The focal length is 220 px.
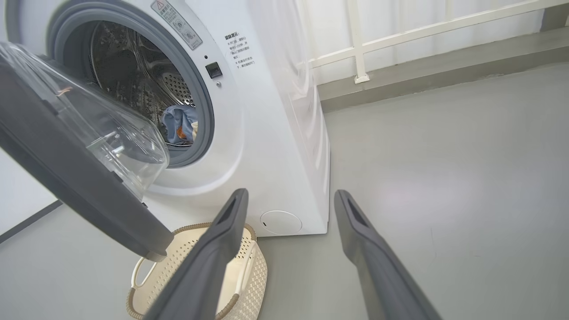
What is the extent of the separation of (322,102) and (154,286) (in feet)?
2.99

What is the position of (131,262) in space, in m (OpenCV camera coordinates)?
(-0.500, 0.339, 0.691)

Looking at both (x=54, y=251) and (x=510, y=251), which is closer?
(x=510, y=251)

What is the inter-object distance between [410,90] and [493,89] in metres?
0.29

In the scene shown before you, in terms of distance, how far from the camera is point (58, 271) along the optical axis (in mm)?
784

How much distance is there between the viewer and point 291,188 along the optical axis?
17.19 inches

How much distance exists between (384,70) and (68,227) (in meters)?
1.79

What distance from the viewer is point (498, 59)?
83.7cm

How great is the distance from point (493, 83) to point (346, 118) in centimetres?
58.6

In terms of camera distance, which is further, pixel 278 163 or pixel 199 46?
pixel 278 163

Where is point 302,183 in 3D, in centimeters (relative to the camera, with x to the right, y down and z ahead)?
(3.6, 4.9, 42.4)

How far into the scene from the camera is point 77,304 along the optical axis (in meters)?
0.61

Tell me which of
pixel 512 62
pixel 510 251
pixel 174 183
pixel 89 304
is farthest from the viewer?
pixel 512 62

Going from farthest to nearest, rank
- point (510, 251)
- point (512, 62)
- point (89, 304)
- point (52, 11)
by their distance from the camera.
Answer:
point (512, 62) > point (89, 304) > point (510, 251) > point (52, 11)

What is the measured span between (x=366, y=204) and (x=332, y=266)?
195 mm

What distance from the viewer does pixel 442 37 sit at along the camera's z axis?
3.193 ft

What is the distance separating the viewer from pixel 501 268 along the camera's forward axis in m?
0.36

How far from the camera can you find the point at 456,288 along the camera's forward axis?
0.36 meters

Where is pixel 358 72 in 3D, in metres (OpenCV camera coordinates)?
(0.348, -0.406, 1.010)

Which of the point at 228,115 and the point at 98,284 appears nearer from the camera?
the point at 228,115

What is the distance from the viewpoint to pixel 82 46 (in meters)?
0.38

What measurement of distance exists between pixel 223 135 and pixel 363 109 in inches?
31.13

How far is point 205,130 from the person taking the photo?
0.41 metres
